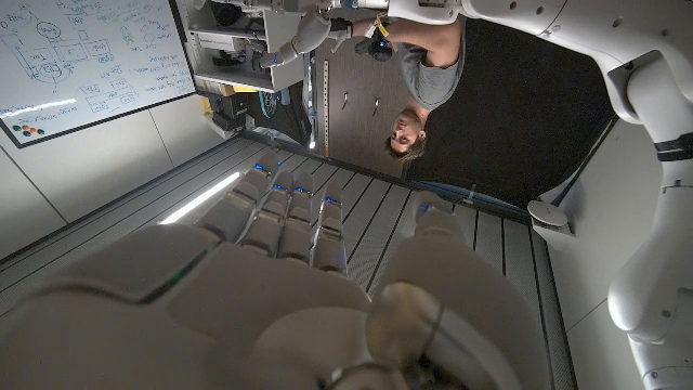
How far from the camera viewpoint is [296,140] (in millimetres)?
2466

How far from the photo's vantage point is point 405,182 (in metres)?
2.240

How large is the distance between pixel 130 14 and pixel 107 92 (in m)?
0.500

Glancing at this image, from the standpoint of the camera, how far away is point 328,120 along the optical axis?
2294 millimetres

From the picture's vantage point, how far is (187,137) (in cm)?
236.2

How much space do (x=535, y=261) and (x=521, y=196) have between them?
1.464 ft

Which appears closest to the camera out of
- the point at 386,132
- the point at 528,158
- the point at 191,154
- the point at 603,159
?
the point at 603,159

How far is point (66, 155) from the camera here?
1.676 meters

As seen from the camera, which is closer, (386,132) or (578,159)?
(578,159)

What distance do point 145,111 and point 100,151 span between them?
0.433 metres

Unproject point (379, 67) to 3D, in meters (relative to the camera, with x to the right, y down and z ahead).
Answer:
(0.293, -0.956, 1.866)

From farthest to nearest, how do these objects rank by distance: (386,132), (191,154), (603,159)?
(191,154)
(386,132)
(603,159)

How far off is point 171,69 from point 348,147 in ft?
5.074

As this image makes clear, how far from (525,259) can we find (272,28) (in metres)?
2.304

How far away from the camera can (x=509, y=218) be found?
6.372 feet

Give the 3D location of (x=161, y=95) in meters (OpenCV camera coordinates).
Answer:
(-1.408, -0.759, 1.878)

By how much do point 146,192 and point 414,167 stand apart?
7.689ft

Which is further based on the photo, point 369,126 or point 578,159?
point 369,126

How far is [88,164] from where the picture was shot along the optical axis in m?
1.786

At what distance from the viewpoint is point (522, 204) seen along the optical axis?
1.842 meters

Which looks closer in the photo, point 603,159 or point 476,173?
point 603,159

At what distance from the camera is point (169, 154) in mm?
2259

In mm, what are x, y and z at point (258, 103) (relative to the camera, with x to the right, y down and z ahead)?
(-814, -877, 2338)
